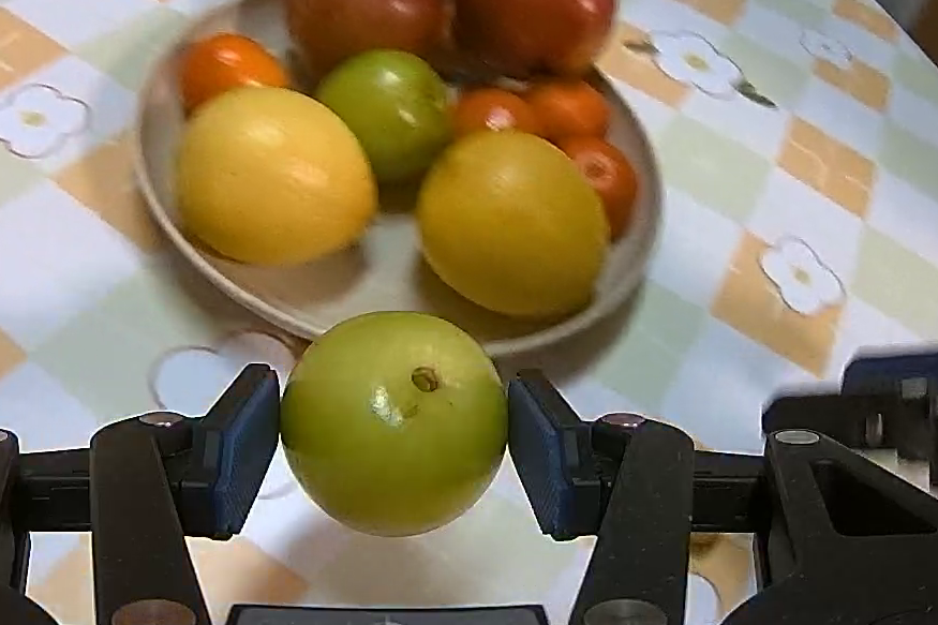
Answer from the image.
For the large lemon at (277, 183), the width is 6 cm.
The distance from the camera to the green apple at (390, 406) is 14 cm.
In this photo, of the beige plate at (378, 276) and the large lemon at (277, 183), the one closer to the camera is the large lemon.
